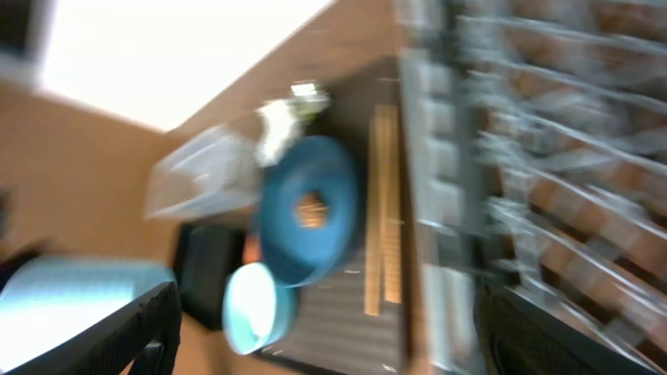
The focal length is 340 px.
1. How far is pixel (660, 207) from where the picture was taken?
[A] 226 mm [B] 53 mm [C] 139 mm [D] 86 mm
A
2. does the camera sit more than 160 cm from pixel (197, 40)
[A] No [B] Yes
A
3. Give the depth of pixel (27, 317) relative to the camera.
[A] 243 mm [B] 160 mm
A
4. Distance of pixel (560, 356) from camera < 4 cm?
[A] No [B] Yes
A
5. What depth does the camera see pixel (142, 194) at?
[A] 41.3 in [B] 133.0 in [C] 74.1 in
A
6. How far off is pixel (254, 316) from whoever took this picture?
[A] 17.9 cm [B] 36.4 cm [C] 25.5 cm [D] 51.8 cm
D
